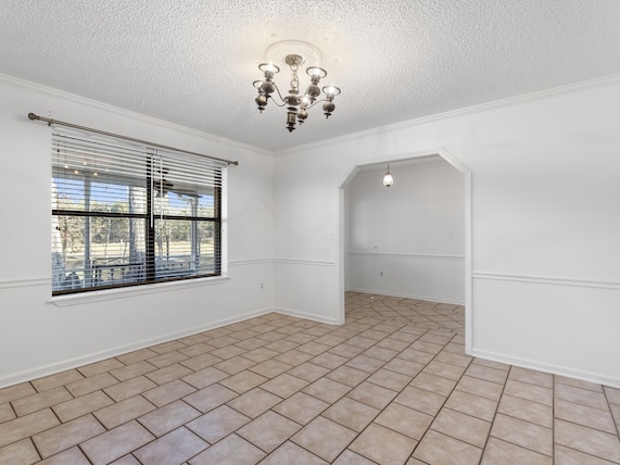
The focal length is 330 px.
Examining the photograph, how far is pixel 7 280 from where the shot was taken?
2814 mm

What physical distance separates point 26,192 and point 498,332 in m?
4.67

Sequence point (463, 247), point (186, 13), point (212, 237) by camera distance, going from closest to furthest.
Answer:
point (186, 13) < point (212, 237) < point (463, 247)

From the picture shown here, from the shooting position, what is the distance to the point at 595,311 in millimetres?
2831

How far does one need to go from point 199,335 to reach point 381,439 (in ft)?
9.20

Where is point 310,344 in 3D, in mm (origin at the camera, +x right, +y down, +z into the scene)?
(2, 1316, 3812)

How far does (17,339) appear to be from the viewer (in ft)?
9.38

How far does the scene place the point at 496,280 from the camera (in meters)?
3.32

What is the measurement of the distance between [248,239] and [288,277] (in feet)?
2.90

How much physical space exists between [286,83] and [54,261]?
2.76m

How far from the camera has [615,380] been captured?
2.74 meters

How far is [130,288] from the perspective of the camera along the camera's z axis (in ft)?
11.9

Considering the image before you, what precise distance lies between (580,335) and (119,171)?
191 inches

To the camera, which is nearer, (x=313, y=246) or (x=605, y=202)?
(x=605, y=202)

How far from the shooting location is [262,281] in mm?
5171

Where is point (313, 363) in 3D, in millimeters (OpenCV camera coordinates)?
(35, 1320, 3283)

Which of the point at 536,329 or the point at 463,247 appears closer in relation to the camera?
the point at 536,329

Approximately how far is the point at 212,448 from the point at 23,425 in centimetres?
138

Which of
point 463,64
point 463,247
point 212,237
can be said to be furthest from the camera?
point 463,247

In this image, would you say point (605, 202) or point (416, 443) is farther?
point (605, 202)

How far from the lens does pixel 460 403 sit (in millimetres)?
2509

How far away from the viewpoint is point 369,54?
2430 mm

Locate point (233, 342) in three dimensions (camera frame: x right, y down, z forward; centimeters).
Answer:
(-90, 131, 389)
